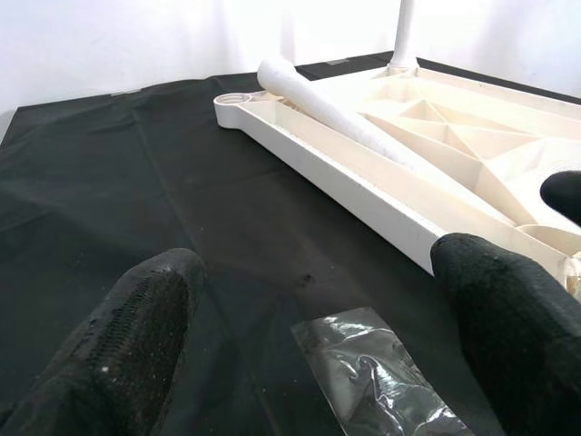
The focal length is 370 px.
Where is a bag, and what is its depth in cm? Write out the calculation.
Pixel: (371, 381)
Endpoints: (337, 418), (412, 359)
Apparent size = √((412 − 337)² + (418 − 359)²) = 95 px
True size ≈ 5.3 cm
Depth = focal length × true size ÷ apparent size = 370 × 5.3 ÷ 95 = 20.6 cm
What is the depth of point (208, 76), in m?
0.724
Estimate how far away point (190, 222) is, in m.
0.325
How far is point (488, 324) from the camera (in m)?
0.073
